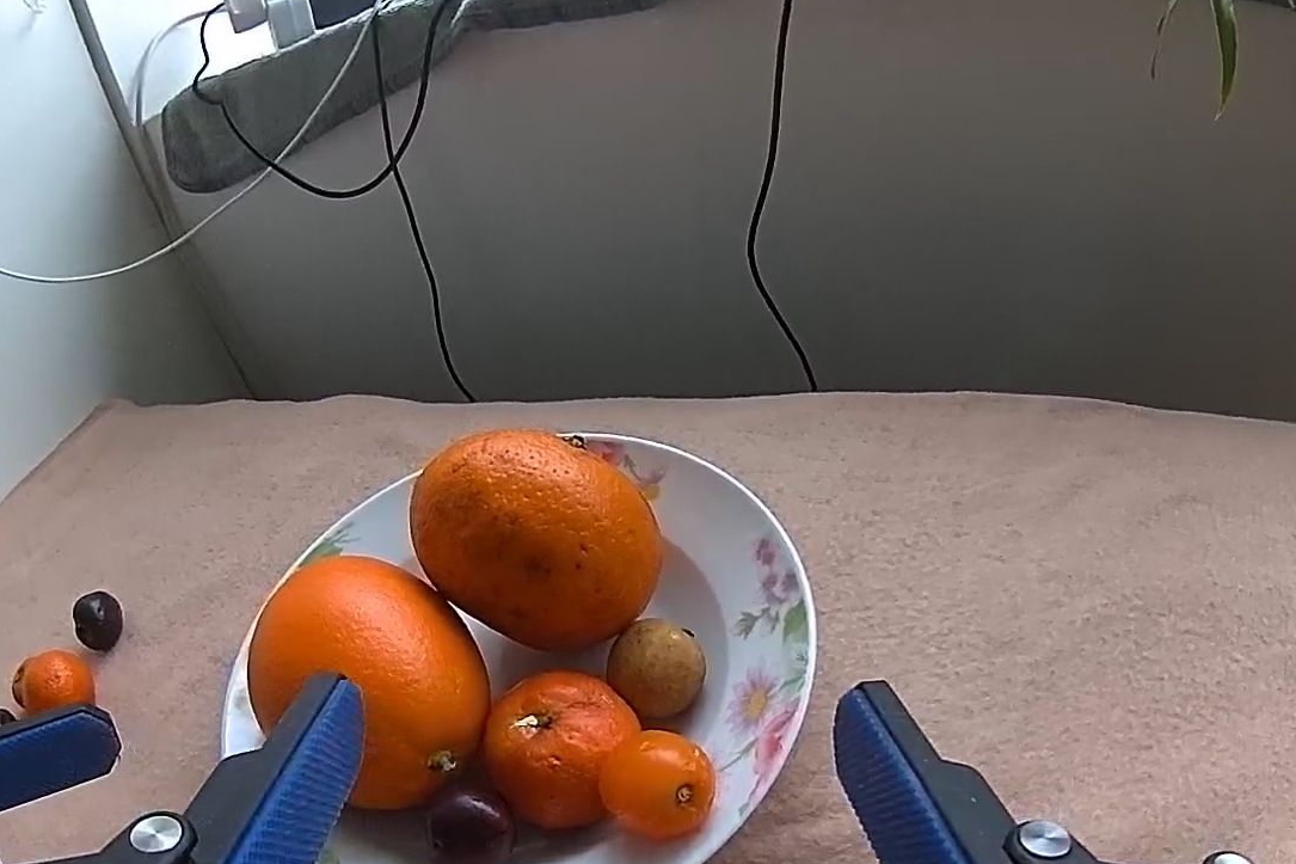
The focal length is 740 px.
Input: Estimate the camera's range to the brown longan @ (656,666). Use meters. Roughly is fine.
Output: 0.19 meters.
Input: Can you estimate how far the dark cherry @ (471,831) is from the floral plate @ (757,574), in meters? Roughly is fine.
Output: 0.11 meters.
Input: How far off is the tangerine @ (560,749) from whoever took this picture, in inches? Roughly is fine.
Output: 7 inches.
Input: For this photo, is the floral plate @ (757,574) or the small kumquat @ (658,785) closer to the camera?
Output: The small kumquat.
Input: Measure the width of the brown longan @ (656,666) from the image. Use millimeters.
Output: 25 millimeters.
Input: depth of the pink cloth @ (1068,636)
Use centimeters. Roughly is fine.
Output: 19 centimeters.
